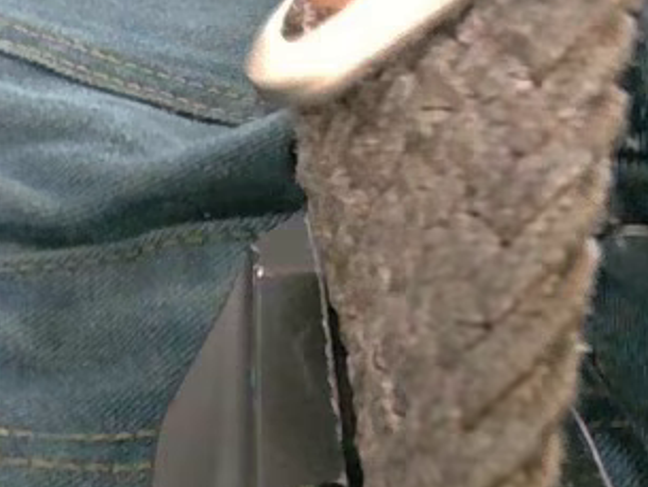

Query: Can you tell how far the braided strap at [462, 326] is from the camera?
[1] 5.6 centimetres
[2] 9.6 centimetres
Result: [1]
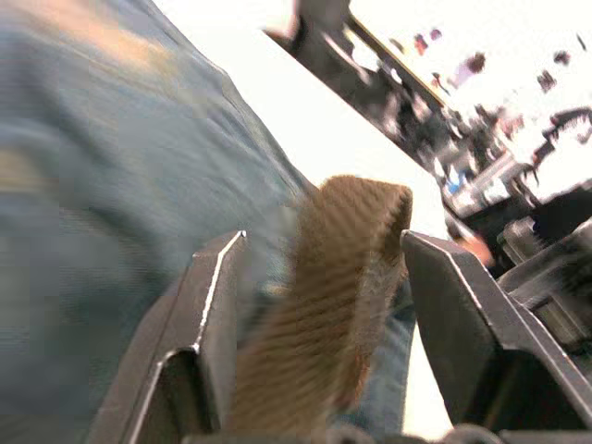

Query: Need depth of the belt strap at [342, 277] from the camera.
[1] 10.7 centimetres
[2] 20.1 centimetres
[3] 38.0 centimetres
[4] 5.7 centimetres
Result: [1]
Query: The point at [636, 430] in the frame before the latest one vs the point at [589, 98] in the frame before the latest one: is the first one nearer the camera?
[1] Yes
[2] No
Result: [2]
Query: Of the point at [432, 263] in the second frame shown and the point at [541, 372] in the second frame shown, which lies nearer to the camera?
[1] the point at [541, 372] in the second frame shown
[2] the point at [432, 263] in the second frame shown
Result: [1]
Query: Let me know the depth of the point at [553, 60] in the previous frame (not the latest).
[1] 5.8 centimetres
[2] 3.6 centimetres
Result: [1]
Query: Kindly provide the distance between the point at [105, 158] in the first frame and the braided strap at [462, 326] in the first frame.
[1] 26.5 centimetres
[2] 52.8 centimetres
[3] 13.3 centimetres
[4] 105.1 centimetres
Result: [3]
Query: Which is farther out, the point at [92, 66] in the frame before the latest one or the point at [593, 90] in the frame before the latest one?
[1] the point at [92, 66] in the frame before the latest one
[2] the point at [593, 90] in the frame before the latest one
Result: [1]
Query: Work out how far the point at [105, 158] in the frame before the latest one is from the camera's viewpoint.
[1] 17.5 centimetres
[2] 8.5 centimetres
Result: [1]
